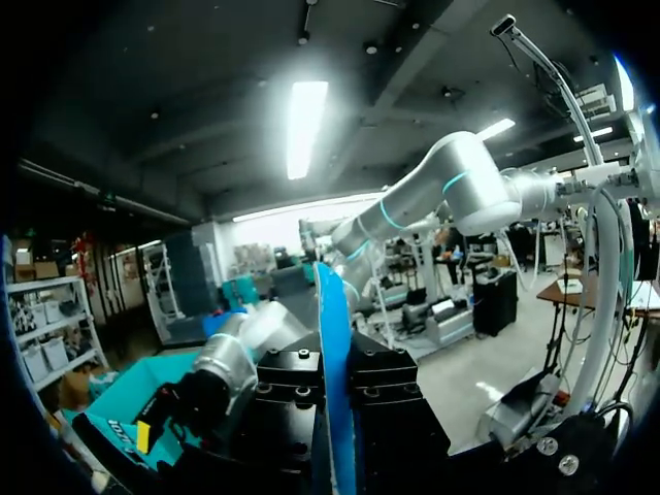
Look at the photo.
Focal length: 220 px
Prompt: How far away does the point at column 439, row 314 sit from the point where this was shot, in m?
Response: Approx. 1.693 m

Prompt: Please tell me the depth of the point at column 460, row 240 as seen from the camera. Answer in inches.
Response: Approx. 80.8 in

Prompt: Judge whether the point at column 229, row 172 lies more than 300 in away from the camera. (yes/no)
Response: No

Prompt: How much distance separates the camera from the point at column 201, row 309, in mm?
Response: Approx. 1601 mm

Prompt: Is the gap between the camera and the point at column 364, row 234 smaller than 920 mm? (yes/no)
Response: Yes

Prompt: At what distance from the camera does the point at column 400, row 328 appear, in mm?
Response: Approx. 2231 mm

